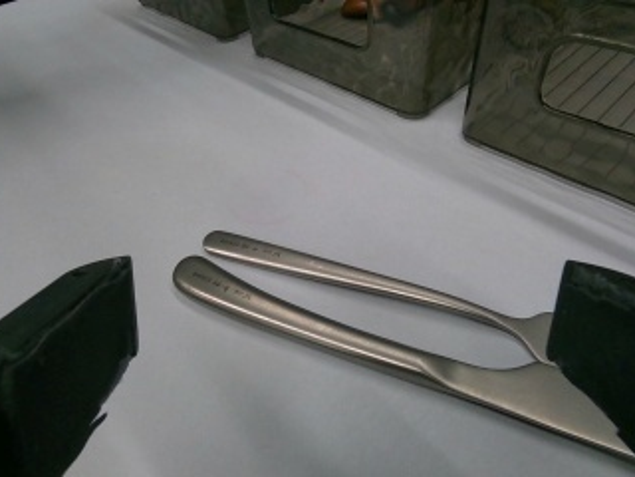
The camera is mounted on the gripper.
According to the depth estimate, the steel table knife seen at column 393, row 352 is 0.147 m from the camera.
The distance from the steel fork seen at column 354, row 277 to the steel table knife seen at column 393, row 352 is 0.035 m.
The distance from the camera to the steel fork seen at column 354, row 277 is 0.170 m.
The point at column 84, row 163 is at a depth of 0.244 m.
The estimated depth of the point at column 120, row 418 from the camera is 0.143 m.
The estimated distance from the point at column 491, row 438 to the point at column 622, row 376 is 0.070 m.
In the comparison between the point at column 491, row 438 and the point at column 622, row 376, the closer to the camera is the point at column 622, row 376.
